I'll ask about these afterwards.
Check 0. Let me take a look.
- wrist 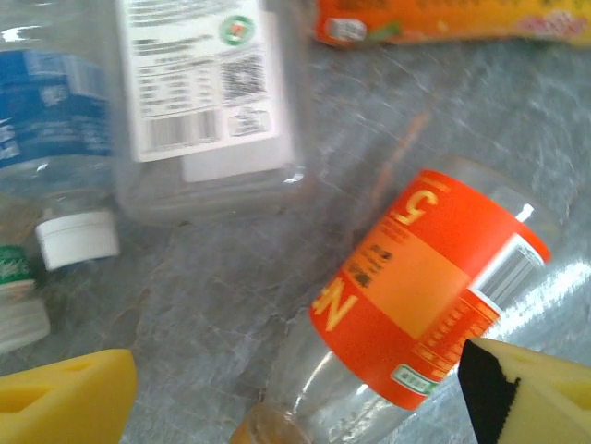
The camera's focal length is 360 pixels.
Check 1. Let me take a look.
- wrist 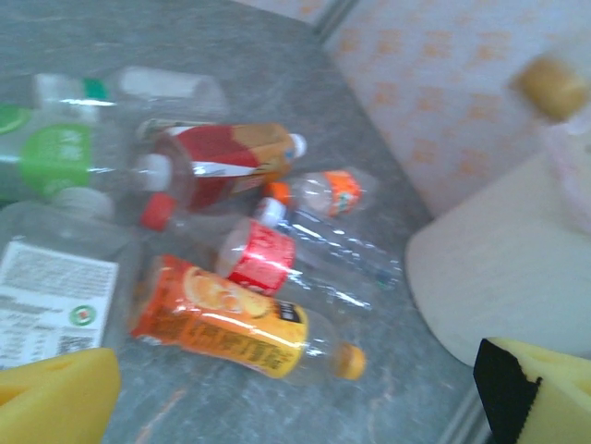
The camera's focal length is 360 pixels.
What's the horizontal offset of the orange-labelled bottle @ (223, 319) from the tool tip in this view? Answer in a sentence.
The left/right displacement of the orange-labelled bottle @ (223, 319) relative to the tool tip is 51 mm to the left.
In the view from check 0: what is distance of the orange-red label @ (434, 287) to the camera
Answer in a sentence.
From the lens, the orange-red label @ (434, 287) is about 123 mm away.
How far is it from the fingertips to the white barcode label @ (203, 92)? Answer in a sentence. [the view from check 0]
The gap from the gripper tips to the white barcode label @ (203, 92) is around 108 mm.
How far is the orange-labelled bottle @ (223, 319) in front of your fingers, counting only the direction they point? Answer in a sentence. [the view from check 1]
Ignoring sideways offset, the orange-labelled bottle @ (223, 319) is ahead of the fingertips along the approach axis by 130 mm.
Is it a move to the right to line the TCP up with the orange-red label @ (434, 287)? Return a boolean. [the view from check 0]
true
